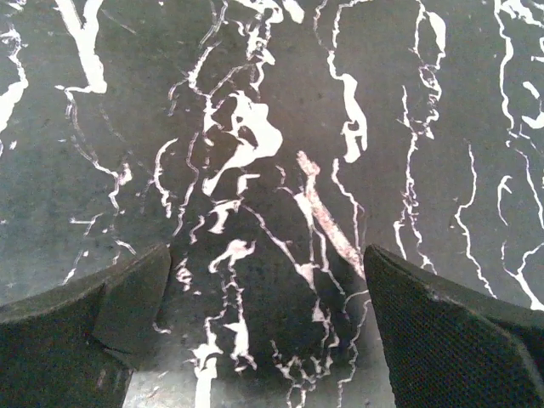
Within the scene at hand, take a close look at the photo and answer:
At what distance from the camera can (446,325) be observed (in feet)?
0.26

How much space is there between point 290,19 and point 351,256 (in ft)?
0.45

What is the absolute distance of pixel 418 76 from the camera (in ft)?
0.62

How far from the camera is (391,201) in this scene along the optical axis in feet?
0.56

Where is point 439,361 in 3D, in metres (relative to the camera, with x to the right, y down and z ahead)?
(0.043, 0.039, 0.084)

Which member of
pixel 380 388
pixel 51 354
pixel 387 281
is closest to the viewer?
pixel 51 354

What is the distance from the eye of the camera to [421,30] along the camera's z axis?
19.7cm

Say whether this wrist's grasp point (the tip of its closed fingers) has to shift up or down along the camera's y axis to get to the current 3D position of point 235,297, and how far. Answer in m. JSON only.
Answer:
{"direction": "down", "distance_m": 0.021}

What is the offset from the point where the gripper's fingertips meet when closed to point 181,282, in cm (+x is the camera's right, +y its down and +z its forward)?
(-3.9, 1.5, 0.2)

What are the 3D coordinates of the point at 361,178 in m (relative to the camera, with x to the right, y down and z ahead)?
(0.046, -0.015, 0.171)

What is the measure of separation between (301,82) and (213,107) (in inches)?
1.96

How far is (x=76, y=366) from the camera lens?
3.07 inches

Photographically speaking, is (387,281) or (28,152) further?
(28,152)

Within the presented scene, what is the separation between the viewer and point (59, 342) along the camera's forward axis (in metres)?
0.07

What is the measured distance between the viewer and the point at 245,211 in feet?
0.53

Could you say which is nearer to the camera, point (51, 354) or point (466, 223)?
point (51, 354)

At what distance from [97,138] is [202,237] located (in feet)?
0.24

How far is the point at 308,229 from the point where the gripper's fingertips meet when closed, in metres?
0.03

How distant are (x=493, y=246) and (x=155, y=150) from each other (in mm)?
178

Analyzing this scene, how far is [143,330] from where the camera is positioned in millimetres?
118

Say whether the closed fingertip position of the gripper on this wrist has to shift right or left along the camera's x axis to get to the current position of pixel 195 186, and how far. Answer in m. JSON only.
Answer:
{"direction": "left", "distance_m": 0.035}

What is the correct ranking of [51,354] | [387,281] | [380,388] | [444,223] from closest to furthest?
[51,354] < [387,281] < [380,388] < [444,223]

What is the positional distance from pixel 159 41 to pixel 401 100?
0.14 meters

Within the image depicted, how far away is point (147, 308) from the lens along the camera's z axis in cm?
12.2

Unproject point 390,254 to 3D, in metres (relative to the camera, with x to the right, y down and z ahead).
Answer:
(0.045, 0.018, 0.128)

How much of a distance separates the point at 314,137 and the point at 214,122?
0.172 ft
